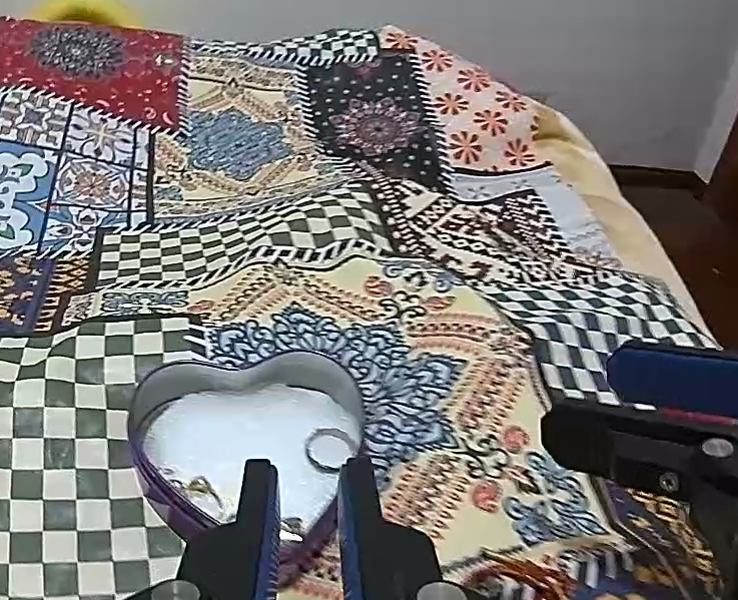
### how far away is the spot at pixel (498, 66) from the camera in this shot
Answer in centimeters. Leave out the unit.
161.6

### how far away is the spot at pixel (534, 402) from the camera in this shot
Answer in centimeters. Leave out the unit.
29.9

### how far away is the spot at pixel (660, 556) from the camera in this shot
Answer in centimeters. Leave out the unit.
23.5

